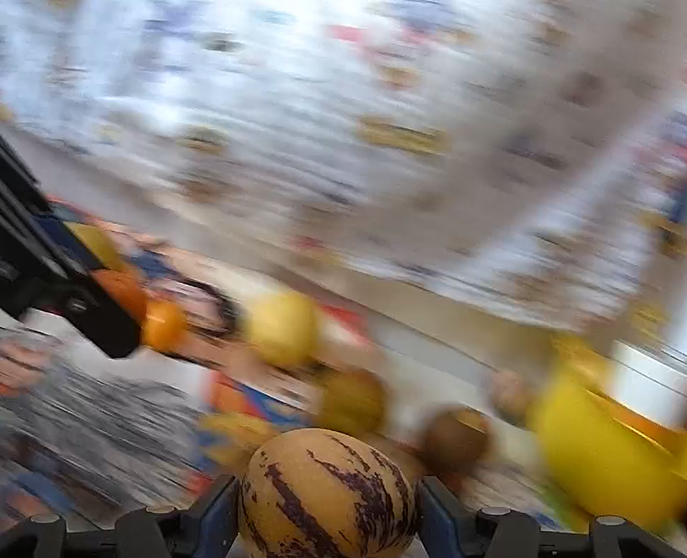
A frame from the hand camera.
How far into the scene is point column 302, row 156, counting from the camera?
~38.0 cm
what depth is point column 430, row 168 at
~40.1 cm
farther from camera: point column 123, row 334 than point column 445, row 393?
no
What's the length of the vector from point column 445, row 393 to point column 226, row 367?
~23.4 cm
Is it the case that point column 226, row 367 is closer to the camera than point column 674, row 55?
yes
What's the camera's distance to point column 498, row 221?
~45.6 cm
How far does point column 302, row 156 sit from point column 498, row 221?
~18.7 cm
